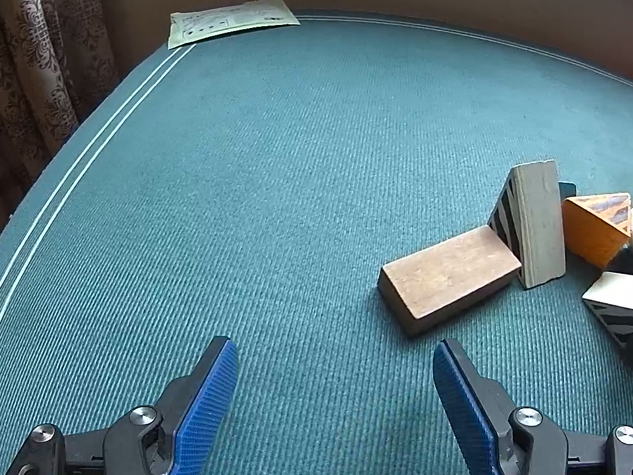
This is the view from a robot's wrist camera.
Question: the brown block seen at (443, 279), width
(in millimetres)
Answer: 30

